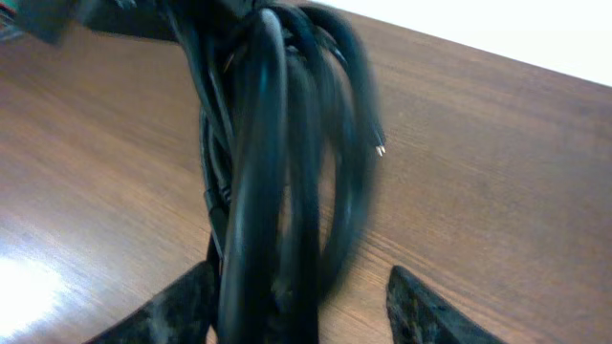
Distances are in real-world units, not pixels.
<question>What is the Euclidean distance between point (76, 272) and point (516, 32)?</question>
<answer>72.9 centimetres</answer>
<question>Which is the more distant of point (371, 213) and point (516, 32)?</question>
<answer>point (516, 32)</answer>
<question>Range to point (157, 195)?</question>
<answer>43.7 centimetres</answer>
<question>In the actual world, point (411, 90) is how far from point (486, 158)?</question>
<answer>15.5 centimetres</answer>
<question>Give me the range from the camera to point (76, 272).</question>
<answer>39.2 centimetres</answer>
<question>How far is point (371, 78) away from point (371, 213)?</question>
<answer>23.8 centimetres</answer>
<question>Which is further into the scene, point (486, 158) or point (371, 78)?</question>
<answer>point (371, 78)</answer>
